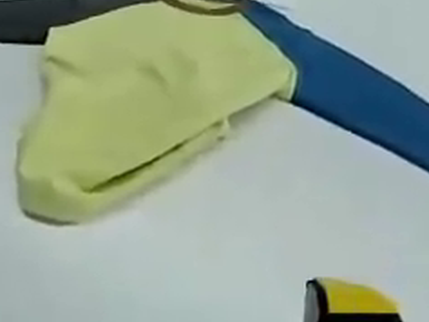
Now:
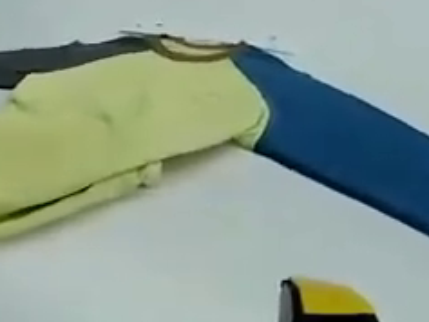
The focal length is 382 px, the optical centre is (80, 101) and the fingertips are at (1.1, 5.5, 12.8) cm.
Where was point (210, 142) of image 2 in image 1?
[259, 97]
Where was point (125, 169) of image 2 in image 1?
[205, 127]
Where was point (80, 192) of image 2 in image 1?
[172, 152]
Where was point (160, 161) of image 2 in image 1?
[227, 117]
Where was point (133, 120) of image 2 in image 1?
[186, 78]
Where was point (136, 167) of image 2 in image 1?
[212, 124]
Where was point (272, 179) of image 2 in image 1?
[313, 131]
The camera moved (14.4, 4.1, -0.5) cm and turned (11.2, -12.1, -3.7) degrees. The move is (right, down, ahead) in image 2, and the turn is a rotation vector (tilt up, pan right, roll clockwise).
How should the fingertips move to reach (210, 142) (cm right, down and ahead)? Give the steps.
In image 1: (259, 97)
Lens distortion: too large to triangulate
Estimated depth ≈ 31.3 cm
Right of the camera ≈ 11.1 cm
Down from the camera ≈ 3.5 cm
Offset = (right, down, depth) − fingertips = (11.1, 3.5, 31.3) − (1.1, 5.5, 12.8) = (10.0, -2.0, 18.5) cm
Is that point where the fingertips would close? no
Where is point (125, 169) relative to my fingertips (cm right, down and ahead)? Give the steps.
In image 1: (205, 127)
Lens distortion: small
Without the rotation = (205, 127) rotated by (-11.2, 12.1, 3.7) degrees = (305, 223)
Shift in x = 305 − 125 = 180 px
Pixels from centre = 305 − 80 = 225 px
Depth = (focal length × move right − pixels from centre × move ahead) ÷ shift = (382 × 14.4 − 225 × (-0.5)) ÷ 180 = (5500.8 − (-112.5)) ÷ 180 = 5613.3 ÷ 180 = 31.2 cm
Right of the camera = (x − centre x) × depth ÷ focal length = (125 − 80) × 31.2 ÷ 382 = 3.7 cm
Down from the camera = (y − centre y) × depth ÷ focal length = (169 − 101) × 31.2 ÷ 382 = 5.6 cm
Offset = (right, down, depth) − fingertips = (3.7, 5.6, 31.2) − (1.1, 5.5, 12.8) = (2.6, 0.1, 18.4) cm
Is that point where the fingertips would close? no
